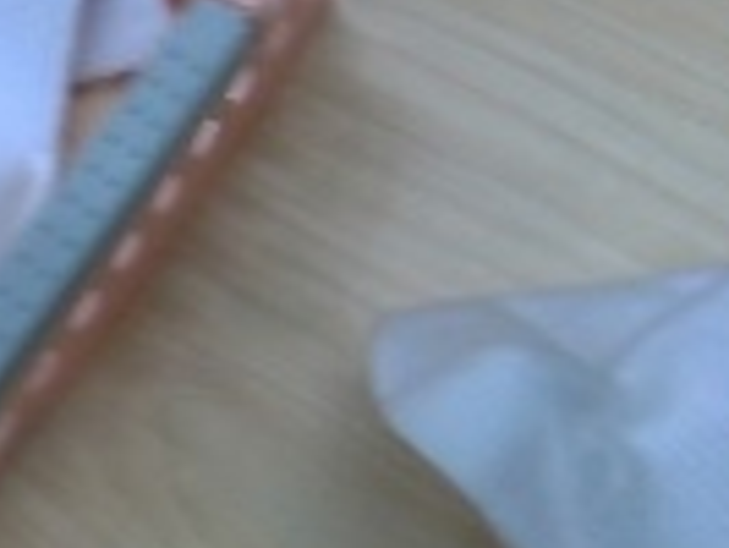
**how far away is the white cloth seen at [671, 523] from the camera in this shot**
About 8.7 in

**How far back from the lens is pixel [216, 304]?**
About 10.4 in

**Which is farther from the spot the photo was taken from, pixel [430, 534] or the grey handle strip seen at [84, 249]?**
Pixel [430, 534]

